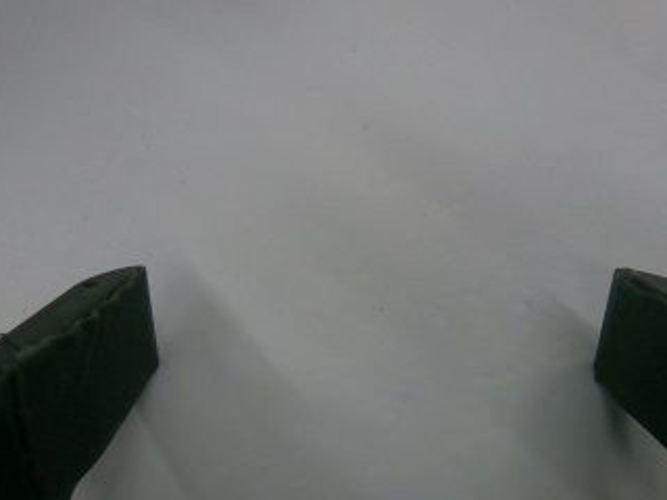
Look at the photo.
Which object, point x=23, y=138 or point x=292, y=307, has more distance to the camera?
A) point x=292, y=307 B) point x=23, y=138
B)

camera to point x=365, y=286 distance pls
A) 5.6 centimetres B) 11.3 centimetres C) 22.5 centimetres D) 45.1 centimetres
B)

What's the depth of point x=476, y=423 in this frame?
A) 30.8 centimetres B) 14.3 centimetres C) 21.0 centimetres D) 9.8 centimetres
D)

